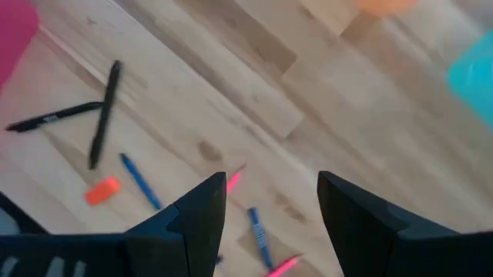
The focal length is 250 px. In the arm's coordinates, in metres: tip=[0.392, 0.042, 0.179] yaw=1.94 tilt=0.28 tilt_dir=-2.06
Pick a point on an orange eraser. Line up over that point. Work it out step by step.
Orange eraser: at (102, 191)
Going straight down, the gripper lands at: (291, 131)
Gap right in the picture ~ -0.242 m
Gap up in the picture ~ -0.082 m
Picture right, in the arm's axes = (cos(yaw), sin(yaw)) = (cos(1.94), sin(1.94)) = (-0.361, 0.933)
Picture up, in the arm's axes = (-sin(yaw), cos(yaw)) = (-0.933, -0.361)
Move = gap right * picture right + gap up * picture up = -0.242 * (-0.361, 0.933) + (-0.082) * (-0.933, -0.361) = (0.164, -0.196) m
Target = tip + move = (0.392, 0.042) + (0.164, -0.196) = (0.556, -0.154) m
Distance to move = sqrt(0.164**2 + (-0.196)**2) = 0.256 m
Lined up before moving (within 0.02 m)? 0.256 >= 0.02, so no
